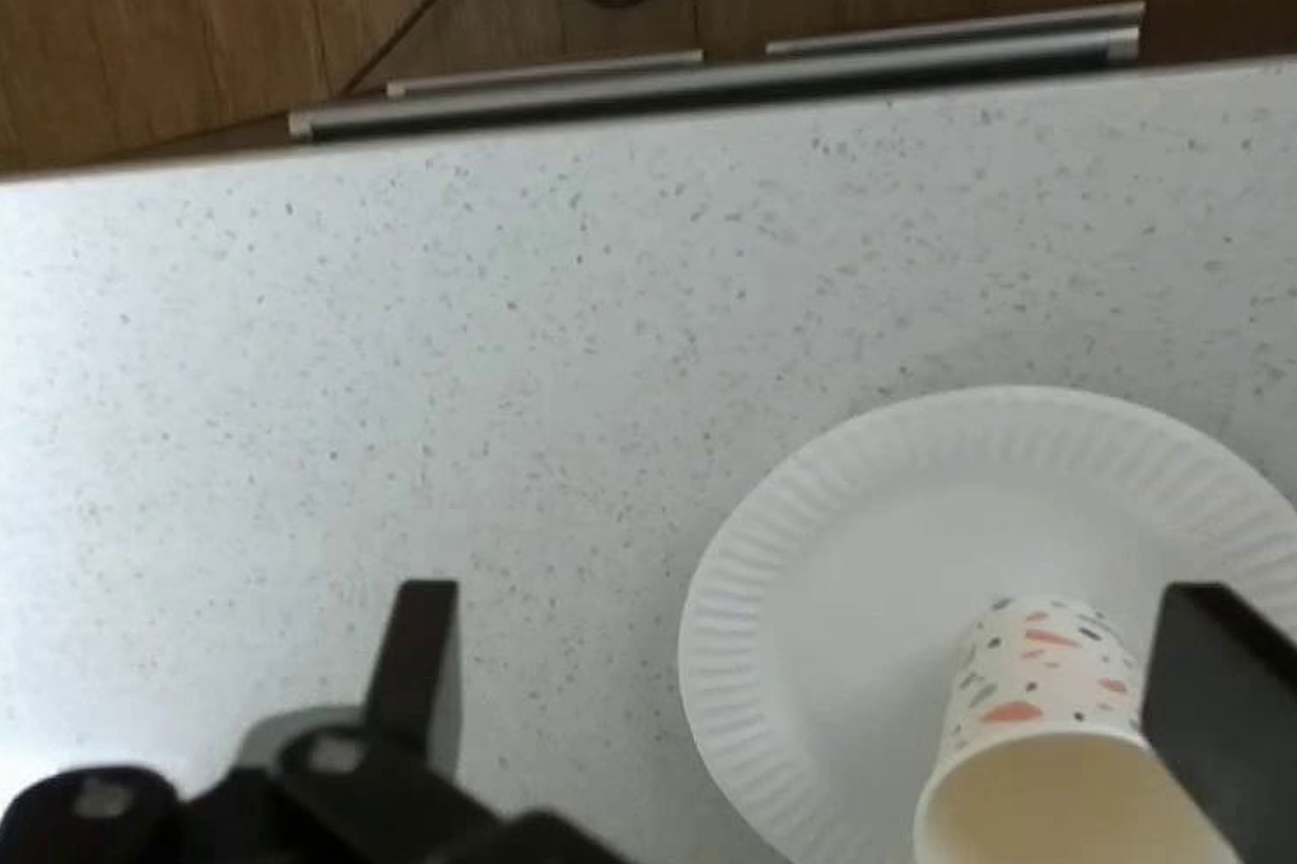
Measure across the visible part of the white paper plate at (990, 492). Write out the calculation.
Real size ~ 22.0 cm
Edge pixels: (707, 766), (1244, 463)
Size in pixels = sqrt((1244 - 707)**2 + (766 - 463)**2) = 617 px
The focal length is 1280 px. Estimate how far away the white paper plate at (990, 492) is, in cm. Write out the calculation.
Depth = focal length * real size / size in pixels = 1280 * 22.0 / 617 = 45.6 cm
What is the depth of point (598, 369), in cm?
47.0
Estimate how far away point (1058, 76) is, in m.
0.43
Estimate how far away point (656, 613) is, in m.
0.50
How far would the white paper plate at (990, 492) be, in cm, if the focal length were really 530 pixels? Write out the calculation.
Depth = focal length * real size / size in pixels = 530 * 22.0 / 617 = 18.9 cm
